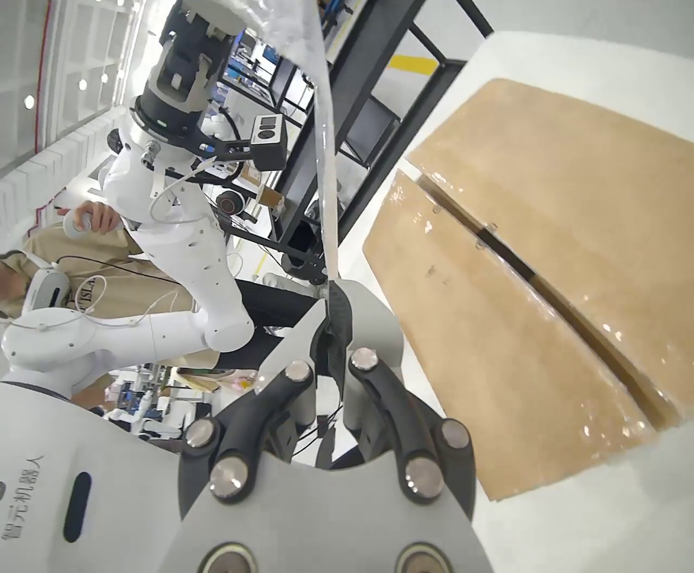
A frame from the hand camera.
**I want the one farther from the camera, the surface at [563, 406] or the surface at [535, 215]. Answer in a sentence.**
Of the surface at [563, 406] and the surface at [535, 215], the one farther from the camera is the surface at [535, 215].

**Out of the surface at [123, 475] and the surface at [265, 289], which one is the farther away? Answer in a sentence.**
Out of the surface at [123, 475] and the surface at [265, 289], the one further from the camera is the surface at [265, 289].

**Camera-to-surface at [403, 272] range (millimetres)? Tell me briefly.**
The surface at [403, 272] sits 302 mm from the camera.

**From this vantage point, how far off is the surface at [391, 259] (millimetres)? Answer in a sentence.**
The surface at [391, 259] appears at a camera distance of 324 mm.

